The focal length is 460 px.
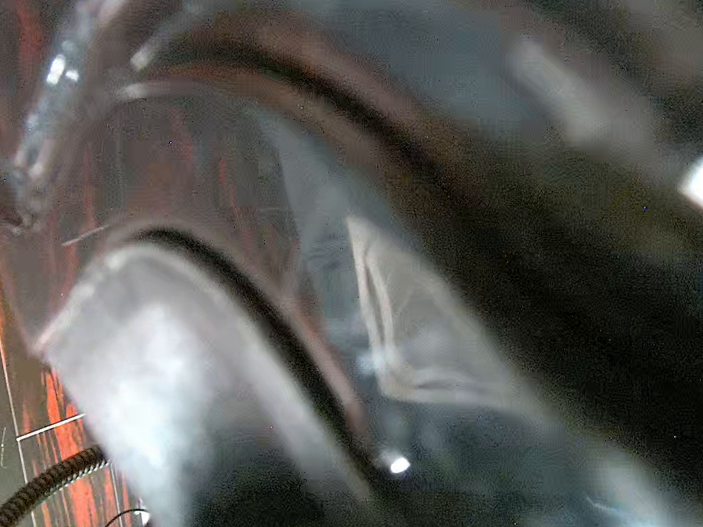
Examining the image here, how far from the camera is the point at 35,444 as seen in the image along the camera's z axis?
58.5 cm

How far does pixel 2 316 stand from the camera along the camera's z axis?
559 millimetres

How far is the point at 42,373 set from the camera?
1.950 feet

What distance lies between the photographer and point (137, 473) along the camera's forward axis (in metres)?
0.08
